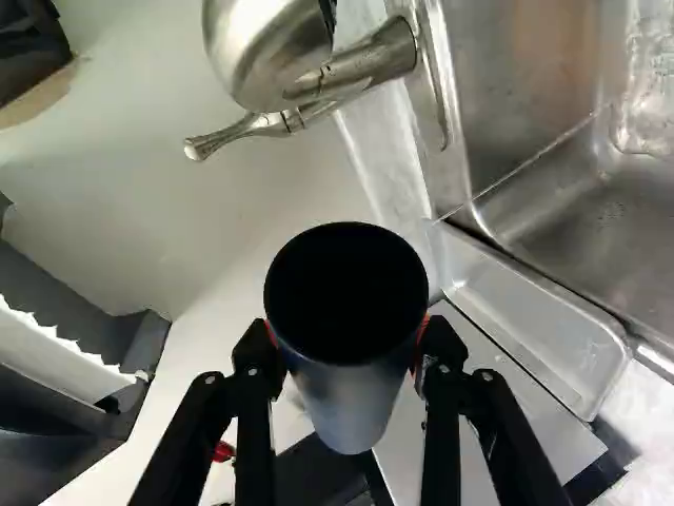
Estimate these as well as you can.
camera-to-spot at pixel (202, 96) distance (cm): 32.6
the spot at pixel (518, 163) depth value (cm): 34.2
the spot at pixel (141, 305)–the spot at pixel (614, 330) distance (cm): 62.8
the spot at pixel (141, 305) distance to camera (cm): 42.9
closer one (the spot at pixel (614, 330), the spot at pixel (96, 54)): spot at pixel (614, 330)
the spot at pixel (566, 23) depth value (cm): 26.1
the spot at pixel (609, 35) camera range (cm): 26.4
